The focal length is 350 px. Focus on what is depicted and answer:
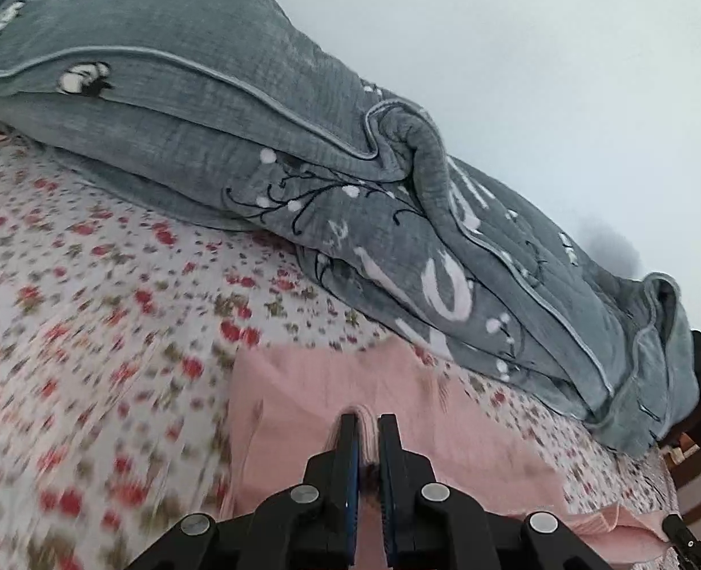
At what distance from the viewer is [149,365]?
238 mm

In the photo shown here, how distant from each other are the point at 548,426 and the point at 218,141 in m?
0.616

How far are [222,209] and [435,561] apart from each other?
15.69 inches

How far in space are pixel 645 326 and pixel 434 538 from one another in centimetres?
75.5

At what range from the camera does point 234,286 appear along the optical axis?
36.5 cm

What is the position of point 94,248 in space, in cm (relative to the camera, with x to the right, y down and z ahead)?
(-26.0, -4.7, 28.9)

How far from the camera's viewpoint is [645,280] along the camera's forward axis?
1.787 ft

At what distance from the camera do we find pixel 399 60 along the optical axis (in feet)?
1.884

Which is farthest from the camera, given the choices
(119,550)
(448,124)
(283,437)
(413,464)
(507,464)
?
(448,124)

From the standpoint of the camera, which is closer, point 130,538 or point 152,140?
point 130,538

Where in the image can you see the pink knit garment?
[286,390]

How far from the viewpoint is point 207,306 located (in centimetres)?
32.5

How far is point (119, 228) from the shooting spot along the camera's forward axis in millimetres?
328

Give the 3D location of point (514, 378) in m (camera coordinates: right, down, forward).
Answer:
(0.255, 0.141, 0.492)

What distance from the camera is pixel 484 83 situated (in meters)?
0.584

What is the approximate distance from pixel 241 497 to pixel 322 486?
153mm

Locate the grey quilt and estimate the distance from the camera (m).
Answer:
[257, 167], 0.357 m

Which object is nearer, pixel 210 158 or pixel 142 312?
pixel 142 312

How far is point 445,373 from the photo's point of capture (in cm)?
44.6
